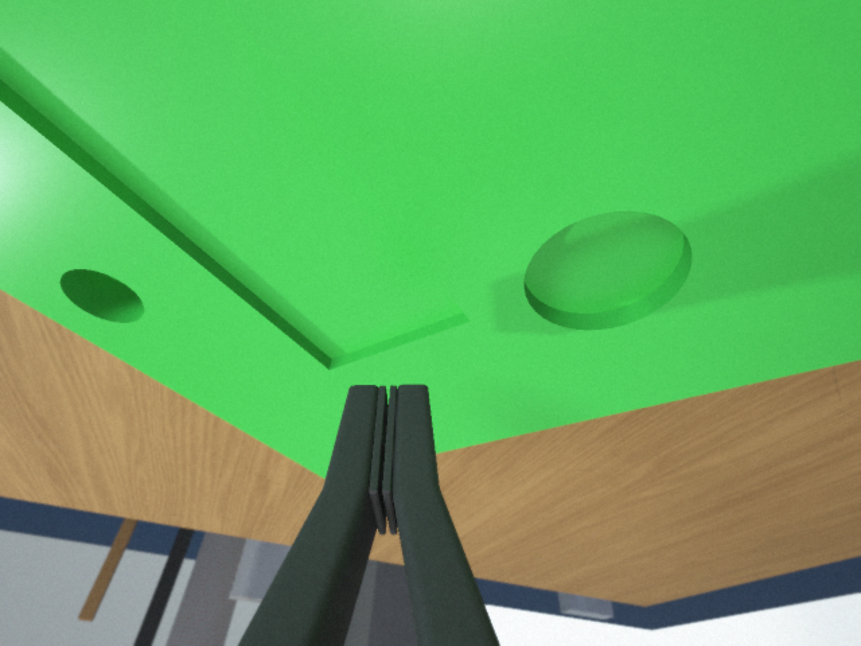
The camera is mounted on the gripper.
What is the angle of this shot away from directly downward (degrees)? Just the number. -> 48
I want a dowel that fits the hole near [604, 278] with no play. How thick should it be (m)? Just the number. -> 0.034
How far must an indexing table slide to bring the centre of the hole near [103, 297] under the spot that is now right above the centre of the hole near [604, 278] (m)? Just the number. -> 0.117
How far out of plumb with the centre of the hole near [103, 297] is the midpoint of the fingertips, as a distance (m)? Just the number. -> 0.072
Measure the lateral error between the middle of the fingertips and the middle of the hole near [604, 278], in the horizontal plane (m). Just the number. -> 0.051
